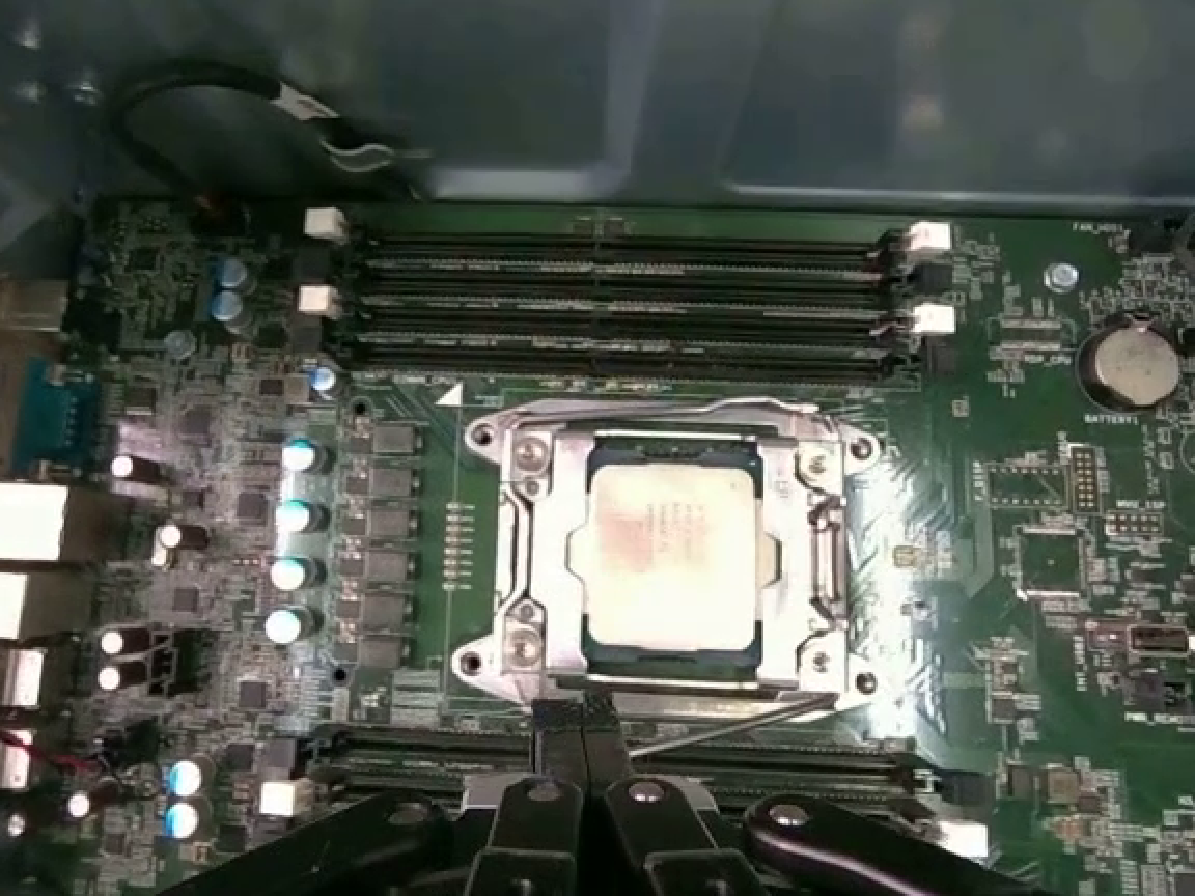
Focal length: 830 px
1. How wide does the hand have to open to take the coin battery?
24mm
2. How far does the camera sit from the coin battery?
199mm
3. Based on this photo, what's the distance between the coin battery located at (1131, 364) and the cpu cover located at (812, 534)?
90mm
